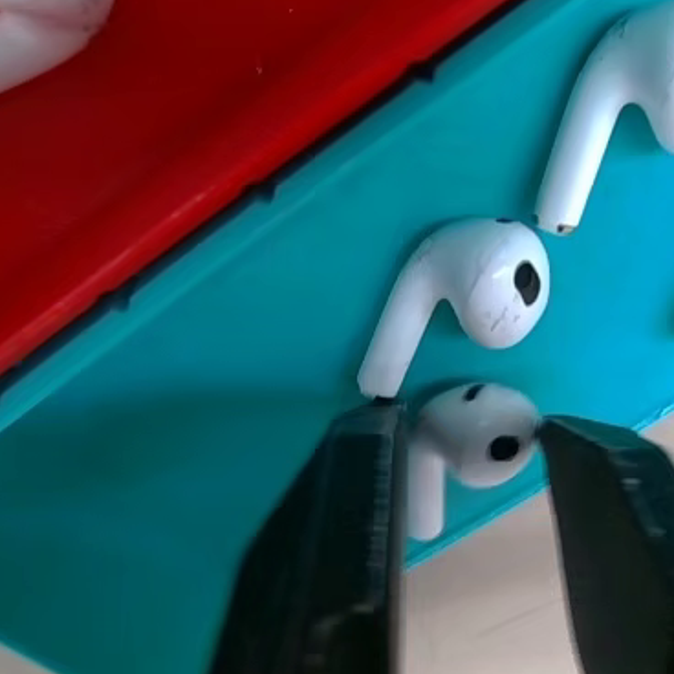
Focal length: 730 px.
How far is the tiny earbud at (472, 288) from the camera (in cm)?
9.5
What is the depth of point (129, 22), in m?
0.08
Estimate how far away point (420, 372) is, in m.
0.10
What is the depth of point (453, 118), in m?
0.09
